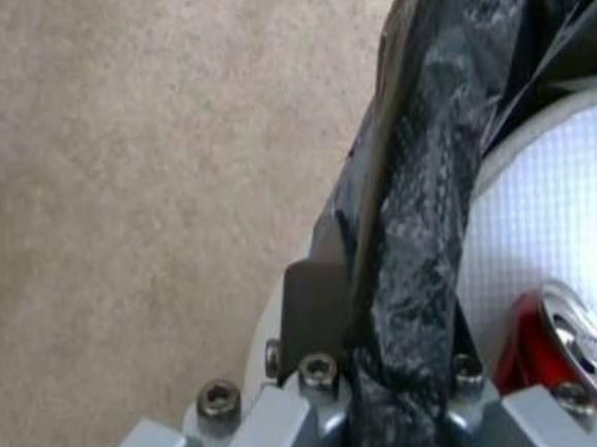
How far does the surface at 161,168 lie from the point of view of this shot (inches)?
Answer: Somewhere near 18 inches.
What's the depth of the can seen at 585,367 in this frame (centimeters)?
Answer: Estimated at 17 centimeters.
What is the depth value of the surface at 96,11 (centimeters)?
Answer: About 47 centimeters from the camera.
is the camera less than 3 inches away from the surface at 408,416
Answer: No.
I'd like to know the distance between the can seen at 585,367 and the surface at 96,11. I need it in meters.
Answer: My estimate is 0.45 meters.
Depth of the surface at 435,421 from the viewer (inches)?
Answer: The surface at 435,421 sits about 4 inches away.
